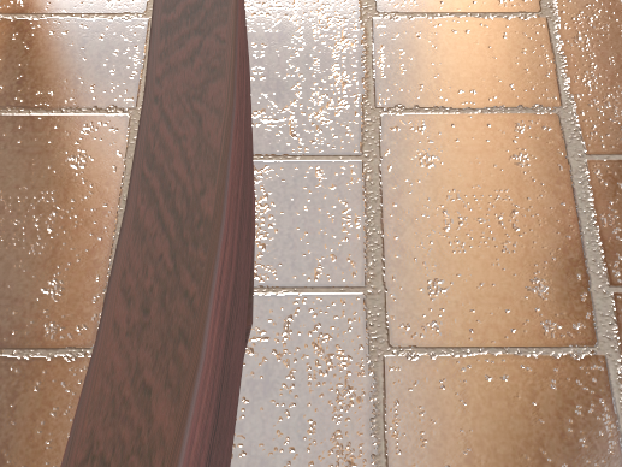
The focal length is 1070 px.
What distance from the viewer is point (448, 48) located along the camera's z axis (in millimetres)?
2164

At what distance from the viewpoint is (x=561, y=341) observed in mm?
1726

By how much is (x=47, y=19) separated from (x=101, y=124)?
332 millimetres

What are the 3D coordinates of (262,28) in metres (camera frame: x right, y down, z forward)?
(-0.10, -0.42, 2.21)

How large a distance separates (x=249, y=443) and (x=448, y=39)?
3.22 feet

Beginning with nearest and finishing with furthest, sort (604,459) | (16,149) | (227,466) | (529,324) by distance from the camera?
(227,466)
(604,459)
(529,324)
(16,149)

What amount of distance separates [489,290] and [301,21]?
0.76 metres

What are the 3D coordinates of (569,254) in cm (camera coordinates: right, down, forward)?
(45, 4, 184)

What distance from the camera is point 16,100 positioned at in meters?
2.10

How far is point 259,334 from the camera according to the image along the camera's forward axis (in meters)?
1.75

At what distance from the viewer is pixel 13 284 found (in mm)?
1820

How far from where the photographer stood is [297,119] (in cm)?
205

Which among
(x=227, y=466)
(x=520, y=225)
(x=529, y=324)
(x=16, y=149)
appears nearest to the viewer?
(x=227, y=466)

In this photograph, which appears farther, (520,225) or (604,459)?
(520,225)

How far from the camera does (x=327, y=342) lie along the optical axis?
1734mm

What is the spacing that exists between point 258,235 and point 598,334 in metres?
0.60

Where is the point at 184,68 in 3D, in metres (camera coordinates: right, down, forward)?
(-0.03, -0.03, 0.22)

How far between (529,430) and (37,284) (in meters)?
0.85

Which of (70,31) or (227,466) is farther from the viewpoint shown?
(70,31)

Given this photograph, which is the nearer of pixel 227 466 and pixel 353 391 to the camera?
pixel 227 466

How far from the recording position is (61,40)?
220 cm

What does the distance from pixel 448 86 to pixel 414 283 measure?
483 millimetres

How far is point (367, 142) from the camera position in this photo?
6.59ft
